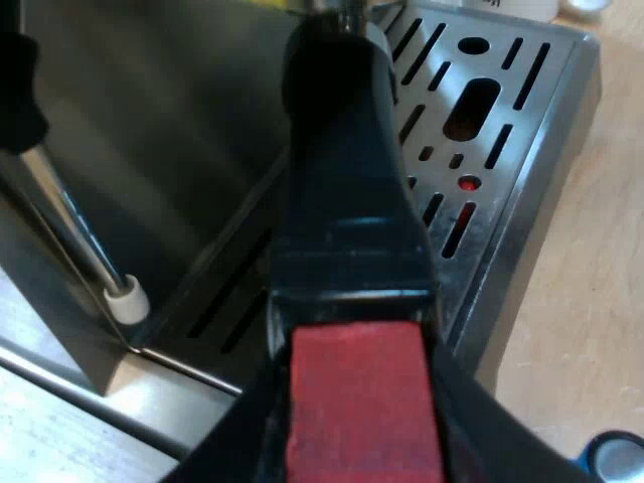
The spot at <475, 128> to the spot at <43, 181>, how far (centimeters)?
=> Approximately 22.4 cm
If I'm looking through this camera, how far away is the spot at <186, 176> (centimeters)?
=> Approximately 24.0 cm
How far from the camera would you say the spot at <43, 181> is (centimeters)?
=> Approximately 17.1 cm
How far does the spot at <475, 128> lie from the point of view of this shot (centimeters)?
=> Approximately 32.4 cm
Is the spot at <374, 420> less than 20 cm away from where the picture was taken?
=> Yes
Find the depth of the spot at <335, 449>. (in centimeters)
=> Approximately 8.0 cm
